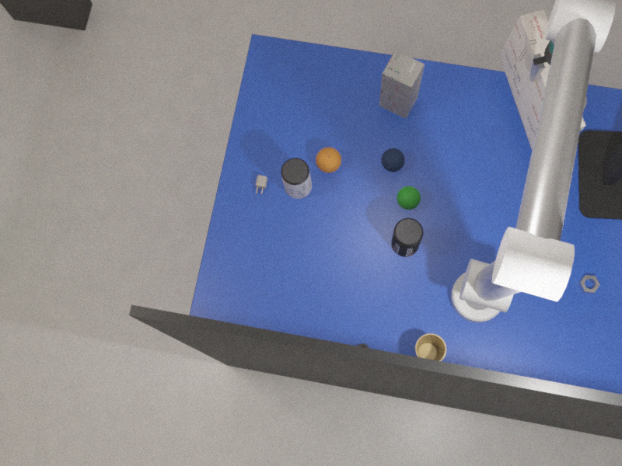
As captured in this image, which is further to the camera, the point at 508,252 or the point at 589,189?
the point at 589,189

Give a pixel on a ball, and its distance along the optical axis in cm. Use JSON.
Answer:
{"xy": [393, 160], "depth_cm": 189.9}

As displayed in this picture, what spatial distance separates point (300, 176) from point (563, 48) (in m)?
0.658

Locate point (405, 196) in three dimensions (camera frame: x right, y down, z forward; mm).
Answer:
(222, -87, 1877)

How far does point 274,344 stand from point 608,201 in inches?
36.42

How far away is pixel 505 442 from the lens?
2528mm

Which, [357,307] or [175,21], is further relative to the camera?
[175,21]

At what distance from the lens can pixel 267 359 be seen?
6.392 feet

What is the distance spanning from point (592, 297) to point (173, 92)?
1659 mm

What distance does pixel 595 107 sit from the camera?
6.446 feet

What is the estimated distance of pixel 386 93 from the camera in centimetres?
189.7

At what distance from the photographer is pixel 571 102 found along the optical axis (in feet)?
4.418

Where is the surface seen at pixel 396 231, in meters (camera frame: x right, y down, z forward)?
(0.192, -0.003, 1.789)

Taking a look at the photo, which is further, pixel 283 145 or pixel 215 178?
pixel 215 178

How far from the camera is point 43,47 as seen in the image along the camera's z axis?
9.622 ft

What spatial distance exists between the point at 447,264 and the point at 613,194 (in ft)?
1.412

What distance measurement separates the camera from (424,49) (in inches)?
112.60

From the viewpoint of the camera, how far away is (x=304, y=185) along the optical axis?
185.4cm
